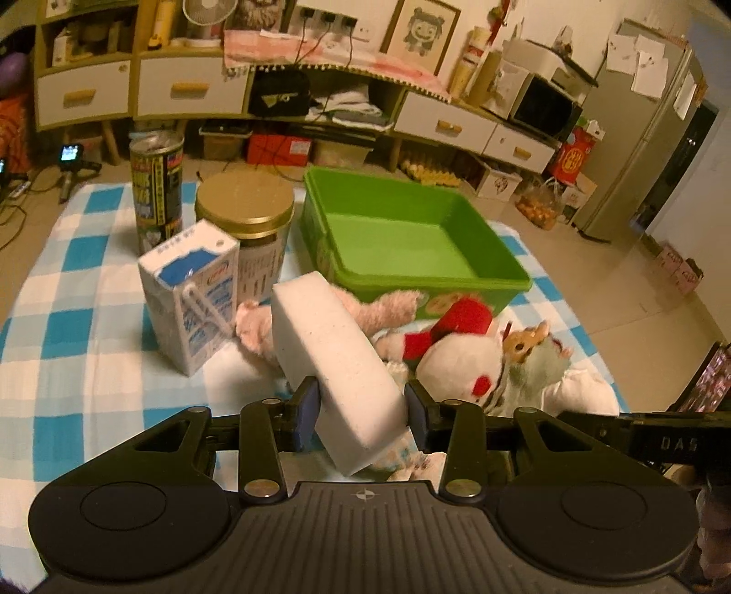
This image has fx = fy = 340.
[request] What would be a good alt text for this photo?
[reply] A robot gripper holds a white block-shaped object over a checkered tablecloth with plush toys, containers and a green bin.
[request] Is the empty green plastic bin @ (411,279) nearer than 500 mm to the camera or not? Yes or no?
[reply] yes
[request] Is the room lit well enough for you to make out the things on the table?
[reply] Yes, the room is bright enough to make out the things on the table clearly.
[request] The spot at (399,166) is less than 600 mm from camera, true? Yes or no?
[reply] no
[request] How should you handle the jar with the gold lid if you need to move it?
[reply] Grip it firmly around its sides and keep it upright, rather than lifting it by the lid.
